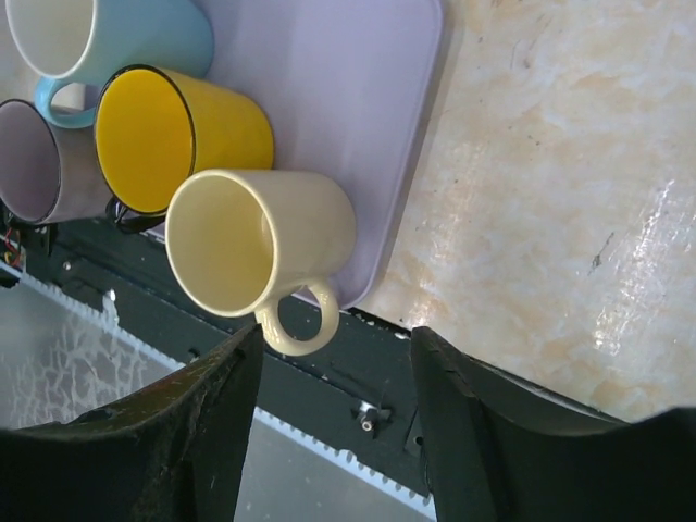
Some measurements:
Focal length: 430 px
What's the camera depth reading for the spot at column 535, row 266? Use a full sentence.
The spot at column 535, row 266 is at a depth of 25.6 cm.

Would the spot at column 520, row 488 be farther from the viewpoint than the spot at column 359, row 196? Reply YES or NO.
NO

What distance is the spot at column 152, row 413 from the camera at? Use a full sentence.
The estimated depth of the spot at column 152, row 413 from the camera is 6.8 cm.

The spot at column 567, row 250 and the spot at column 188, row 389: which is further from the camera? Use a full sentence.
Of the spot at column 567, row 250 and the spot at column 188, row 389, the camera is farther from the spot at column 567, row 250.

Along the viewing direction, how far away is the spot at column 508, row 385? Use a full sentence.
The spot at column 508, row 385 appears at a camera distance of 8.7 cm.

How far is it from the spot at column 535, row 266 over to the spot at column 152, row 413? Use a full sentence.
Between the spot at column 535, row 266 and the spot at column 152, row 413, the distance is 23.8 cm.

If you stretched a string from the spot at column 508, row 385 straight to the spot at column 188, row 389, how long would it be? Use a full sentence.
The spot at column 508, row 385 and the spot at column 188, row 389 are 6.4 cm apart.

